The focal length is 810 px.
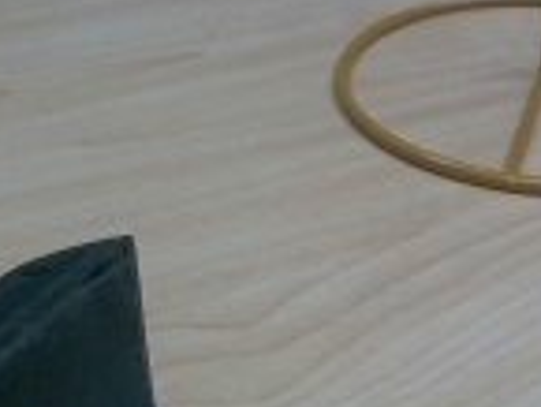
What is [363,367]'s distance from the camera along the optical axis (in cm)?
19.1

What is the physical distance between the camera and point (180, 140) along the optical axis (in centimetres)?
28.8

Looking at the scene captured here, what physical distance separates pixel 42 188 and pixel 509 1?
0.218m

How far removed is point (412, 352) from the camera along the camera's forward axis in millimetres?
193

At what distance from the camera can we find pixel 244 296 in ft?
0.714

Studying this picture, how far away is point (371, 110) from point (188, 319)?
117 millimetres

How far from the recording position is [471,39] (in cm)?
33.9

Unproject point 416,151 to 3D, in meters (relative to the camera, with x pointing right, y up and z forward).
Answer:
(0.047, 0.017, 0.261)

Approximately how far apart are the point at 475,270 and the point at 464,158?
0.189 feet

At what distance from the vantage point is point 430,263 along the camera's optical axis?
22.0 cm

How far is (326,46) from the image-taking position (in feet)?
1.124

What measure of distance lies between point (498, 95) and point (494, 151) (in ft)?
0.136

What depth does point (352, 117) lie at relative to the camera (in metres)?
0.287

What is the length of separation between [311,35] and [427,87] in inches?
2.68

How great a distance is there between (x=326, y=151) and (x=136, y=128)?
6.8 cm

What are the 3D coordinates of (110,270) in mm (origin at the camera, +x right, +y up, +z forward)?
(-15, -7, 86)

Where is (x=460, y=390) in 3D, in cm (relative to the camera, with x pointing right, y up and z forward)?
(4.4, -4.3, 18.1)

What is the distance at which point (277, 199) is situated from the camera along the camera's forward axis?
25.3 centimetres
